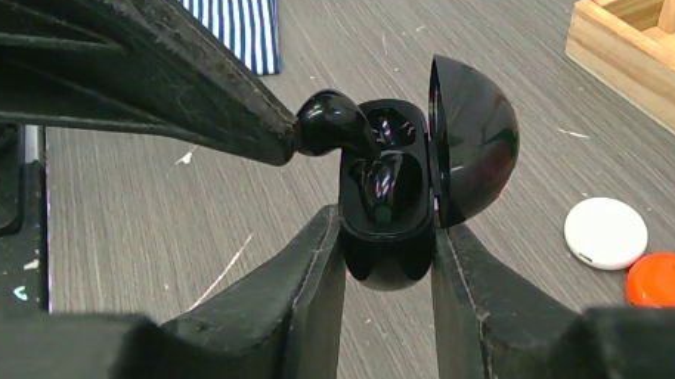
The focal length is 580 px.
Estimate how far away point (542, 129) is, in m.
0.44
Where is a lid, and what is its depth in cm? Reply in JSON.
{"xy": [471, 118], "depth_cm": 11.6}
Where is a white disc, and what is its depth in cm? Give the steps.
Pixel: (606, 233)
Edge pixels: (564, 233), (647, 233)
Apparent size = 647 - 564 = 83 px
Physical size: about 4.9 cm
Distance from the camera = focal length * physical size / apparent size = 580 * 4.9 / 83 = 34.2 cm
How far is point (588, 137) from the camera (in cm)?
43.4
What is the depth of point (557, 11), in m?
0.56
